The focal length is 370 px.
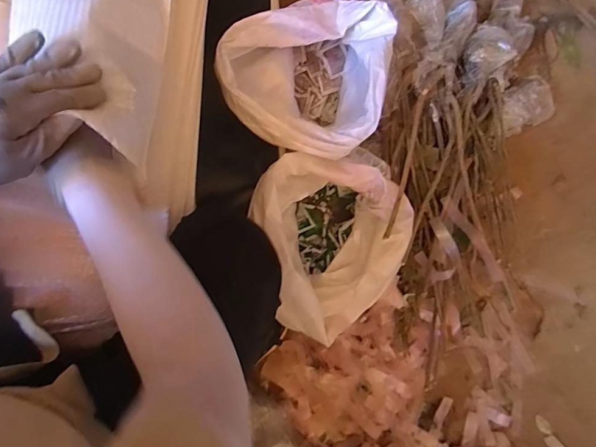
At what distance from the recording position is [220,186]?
2.127 feet

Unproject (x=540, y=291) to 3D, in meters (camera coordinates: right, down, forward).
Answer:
(0.505, 0.138, 0.864)

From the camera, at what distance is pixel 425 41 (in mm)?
803

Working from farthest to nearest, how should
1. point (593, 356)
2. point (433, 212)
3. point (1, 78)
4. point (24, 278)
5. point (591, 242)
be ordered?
point (591, 242)
point (593, 356)
point (433, 212)
point (24, 278)
point (1, 78)

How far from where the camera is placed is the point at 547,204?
96.2 cm

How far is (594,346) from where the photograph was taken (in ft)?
2.80

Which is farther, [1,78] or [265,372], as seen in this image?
[265,372]

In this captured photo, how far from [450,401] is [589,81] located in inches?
35.12

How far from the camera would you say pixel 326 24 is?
25.61 inches

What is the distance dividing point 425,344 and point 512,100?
0.56 m

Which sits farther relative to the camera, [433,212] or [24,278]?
[433,212]

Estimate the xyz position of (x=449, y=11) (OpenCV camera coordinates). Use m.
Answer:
(0.325, -0.462, 0.812)

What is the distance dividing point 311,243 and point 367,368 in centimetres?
26.2

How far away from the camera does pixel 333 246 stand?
0.73 m

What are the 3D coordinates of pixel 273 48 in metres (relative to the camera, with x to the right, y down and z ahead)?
(-0.047, -0.329, 0.671)

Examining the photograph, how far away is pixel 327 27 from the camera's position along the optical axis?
0.65 metres

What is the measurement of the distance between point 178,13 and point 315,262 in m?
0.49

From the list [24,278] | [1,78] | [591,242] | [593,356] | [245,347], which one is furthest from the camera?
[591,242]

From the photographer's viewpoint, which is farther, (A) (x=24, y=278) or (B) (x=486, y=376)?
(B) (x=486, y=376)

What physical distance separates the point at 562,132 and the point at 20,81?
45.87 inches

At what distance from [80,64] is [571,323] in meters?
0.99

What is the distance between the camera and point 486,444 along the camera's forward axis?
79.5 centimetres

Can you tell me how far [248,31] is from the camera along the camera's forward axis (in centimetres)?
60.0
